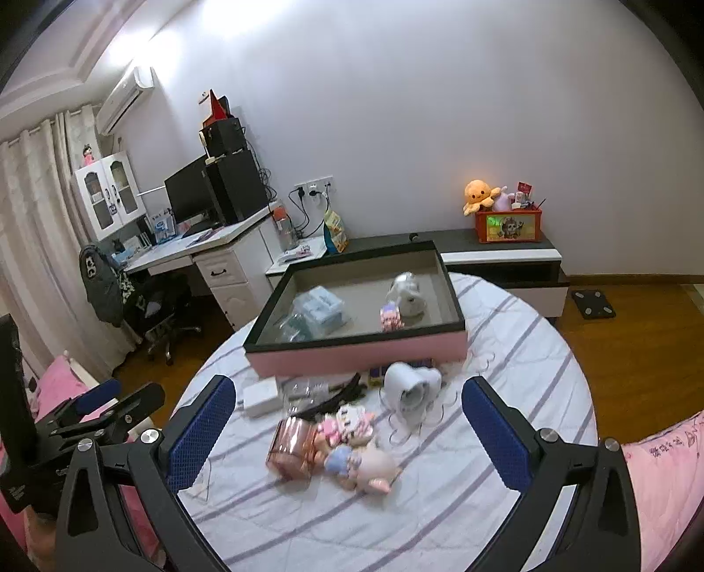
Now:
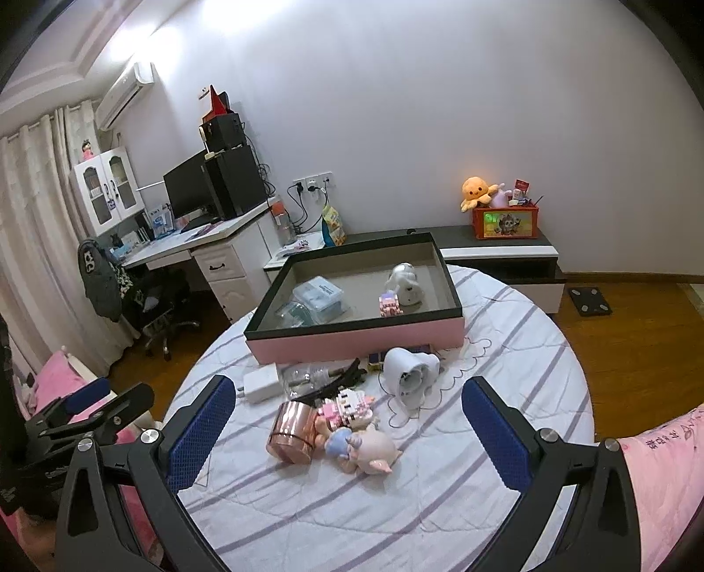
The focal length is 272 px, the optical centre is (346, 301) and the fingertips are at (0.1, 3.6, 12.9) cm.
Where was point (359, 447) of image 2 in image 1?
[359, 466]
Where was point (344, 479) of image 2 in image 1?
[344, 496]
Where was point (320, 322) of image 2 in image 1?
[320, 334]
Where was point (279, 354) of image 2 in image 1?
[279, 368]
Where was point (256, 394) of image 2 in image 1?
[255, 409]
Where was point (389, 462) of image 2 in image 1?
[389, 480]
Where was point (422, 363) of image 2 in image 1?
[423, 380]
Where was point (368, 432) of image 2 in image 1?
[368, 450]
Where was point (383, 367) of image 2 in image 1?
[384, 382]
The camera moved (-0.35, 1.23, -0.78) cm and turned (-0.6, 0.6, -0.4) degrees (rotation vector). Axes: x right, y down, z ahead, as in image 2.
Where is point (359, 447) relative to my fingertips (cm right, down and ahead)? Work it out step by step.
Match in image 1: (359, 466)
Lens distortion: too large to triangulate
Depth by eye ≈ 20.4 cm
Right of the camera ≈ 1.1 cm
Down from the camera ≈ 12.2 cm
Offset = (right, down, depth) - fingertips = (1.1, 12.2, 20.4) - (0.1, 3.6, 12.9) = (1.0, 8.6, 7.5) cm
Between the fingers? no
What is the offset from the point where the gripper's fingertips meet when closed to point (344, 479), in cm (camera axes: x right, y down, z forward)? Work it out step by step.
Match in image 1: (344, 496)
Lens distortion: too large to triangulate
Depth by eye ≈ 21.0 cm
Right of the camera ≈ -0.1 cm
Down from the camera ≈ 16.2 cm
Offset = (right, down, depth) - fingertips = (-0.1, 16.2, 21.0) - (0.1, 3.6, 12.9) = (-0.2, 12.6, 8.1) cm
Between the fingers? no
